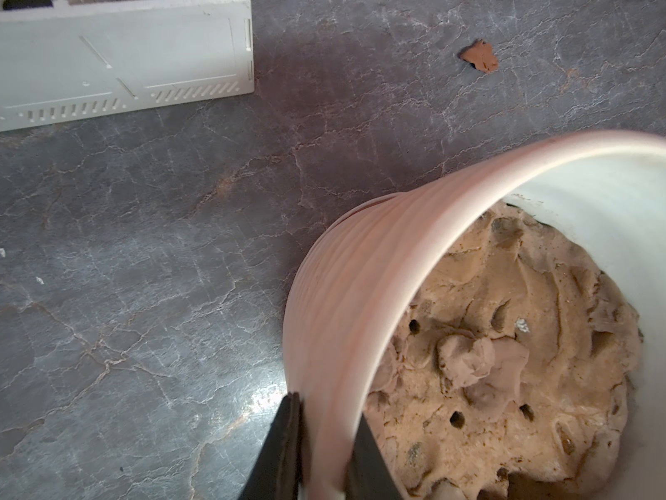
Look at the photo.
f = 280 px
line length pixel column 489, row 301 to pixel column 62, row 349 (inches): 11.2
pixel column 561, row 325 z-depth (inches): 6.2
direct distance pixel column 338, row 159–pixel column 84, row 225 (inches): 7.9
